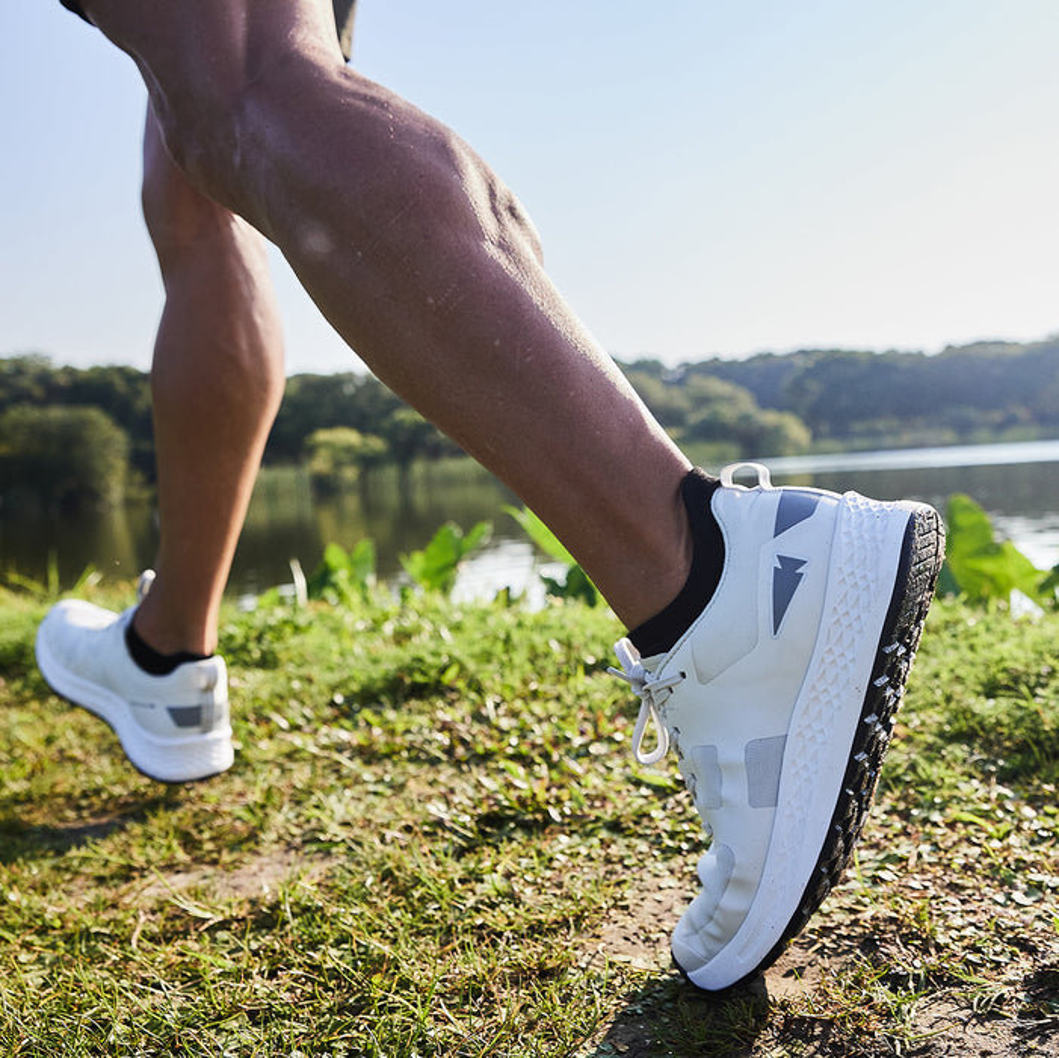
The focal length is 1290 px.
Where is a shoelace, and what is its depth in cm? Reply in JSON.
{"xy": [648, 700], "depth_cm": 76.3}
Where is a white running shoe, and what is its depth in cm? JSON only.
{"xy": [784, 705], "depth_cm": 72.6}
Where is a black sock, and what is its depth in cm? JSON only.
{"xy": [697, 578], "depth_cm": 73.4}
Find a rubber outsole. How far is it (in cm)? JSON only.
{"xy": [873, 724], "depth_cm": 71.0}
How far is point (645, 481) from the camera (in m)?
0.724
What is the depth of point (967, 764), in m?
0.973
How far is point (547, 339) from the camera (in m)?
0.709
